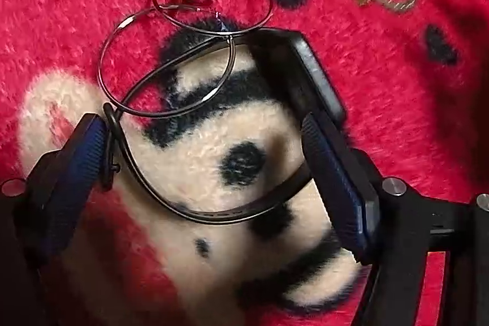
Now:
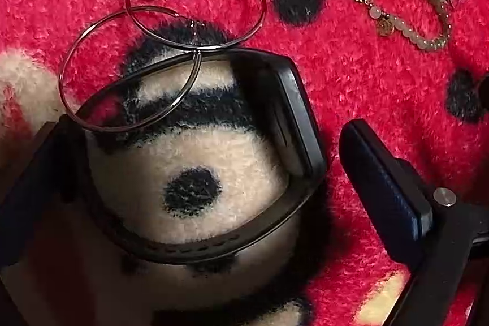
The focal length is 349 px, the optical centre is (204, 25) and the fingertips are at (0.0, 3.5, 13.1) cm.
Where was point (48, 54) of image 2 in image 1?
[87, 68]
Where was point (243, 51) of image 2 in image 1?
[264, 31]
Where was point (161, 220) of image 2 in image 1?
[222, 195]
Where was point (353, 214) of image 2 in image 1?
[378, 155]
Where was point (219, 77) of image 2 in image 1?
[242, 60]
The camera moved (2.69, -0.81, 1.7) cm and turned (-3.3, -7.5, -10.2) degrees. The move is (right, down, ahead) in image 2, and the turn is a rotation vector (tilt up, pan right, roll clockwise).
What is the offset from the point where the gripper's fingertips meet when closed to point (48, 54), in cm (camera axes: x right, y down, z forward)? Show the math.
Match in image 1: (87, 68)
Lens distortion: large, but it has little effect on this depth
Corrected for the turn = (87, 68) rotated by (3.3, 7.5, 10.2) degrees = (132, 30)
Parallax in x = 132 - 48 = 84 px
Pixels from centre = 132 - 204 = -72 px
Depth = (focal length * move right - pixels from centre * move ahead) / parallax = (349 * 2.69 - (-72) * 1.7) / 84 = (938.81 - (-122.4)) / 84 = 1061.21 / 84 = 12.6 cm
Right of the camera: about -6.1 cm
Down from the camera: about 1.1 cm
Offset = (right, down, depth) - fingertips = (-6.1, 1.1, 12.6) - (0.0, 3.5, 13.1) = (-6.1, -2.4, -0.5) cm
If I closed now, would that point be between the fingertips? no
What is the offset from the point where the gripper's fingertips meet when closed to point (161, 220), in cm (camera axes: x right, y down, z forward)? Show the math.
Match in image 1: (222, 195)
Lens distortion: large, but it has little effect on this depth
Corrected for the turn = (222, 195) rotated by (3.3, 7.5, 10.2) degrees = (239, 177)
Parallax in x = 239 - 161 = 78 px
Pixels from centre = 239 - 204 = 35 px
Depth = (focal length * move right - pixels from centre * move ahead) / parallax = (349 * 2.69 - 35 * 1.7) / 78 = (938.81 - 59.5) / 78 = 879.31 / 78 = 11.3 cm
Right of the camera: about -1.6 cm
Down from the camera: about 7.2 cm
Offset = (right, down, depth) - fingertips = (-1.6, 7.2, 11.3) - (0.0, 3.5, 13.1) = (-1.6, 3.7, -1.8) cm
If I closed now, would that point be between the fingertips? no
